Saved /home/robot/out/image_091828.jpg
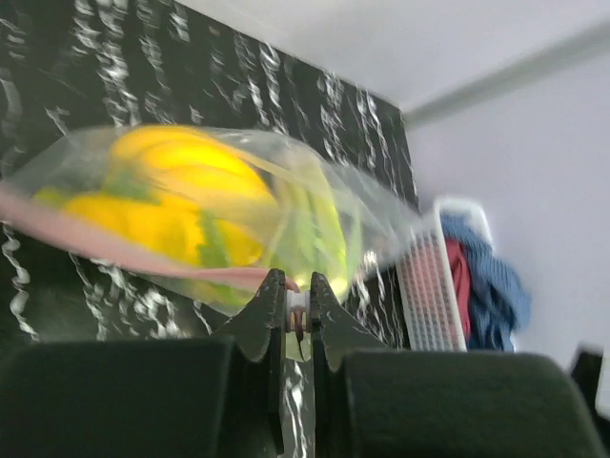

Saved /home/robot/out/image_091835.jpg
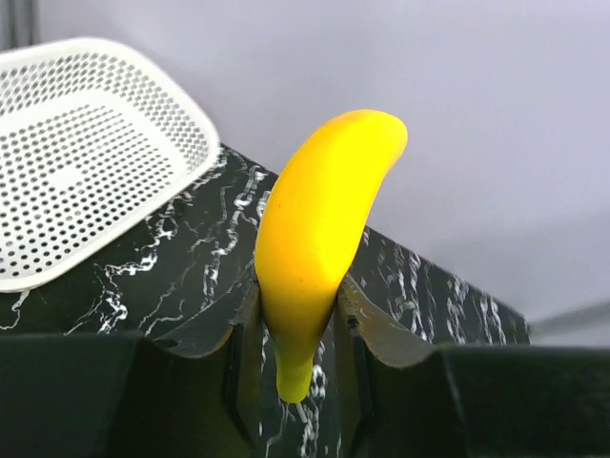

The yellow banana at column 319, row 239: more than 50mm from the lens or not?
yes
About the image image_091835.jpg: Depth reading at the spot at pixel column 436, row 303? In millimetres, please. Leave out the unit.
773
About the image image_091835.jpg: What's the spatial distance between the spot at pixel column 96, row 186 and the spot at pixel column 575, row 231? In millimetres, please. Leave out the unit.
817
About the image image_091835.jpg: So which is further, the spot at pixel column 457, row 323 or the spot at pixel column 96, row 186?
spot at pixel column 457, row 323
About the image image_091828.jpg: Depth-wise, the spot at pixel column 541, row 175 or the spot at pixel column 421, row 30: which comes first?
spot at pixel column 421, row 30
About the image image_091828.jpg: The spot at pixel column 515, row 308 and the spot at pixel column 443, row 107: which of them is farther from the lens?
spot at pixel column 443, row 107
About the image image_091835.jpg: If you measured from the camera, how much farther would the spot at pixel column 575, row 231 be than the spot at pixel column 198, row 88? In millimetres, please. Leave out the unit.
106
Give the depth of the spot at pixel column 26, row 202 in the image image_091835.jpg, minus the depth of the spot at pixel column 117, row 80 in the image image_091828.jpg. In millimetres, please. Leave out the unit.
116
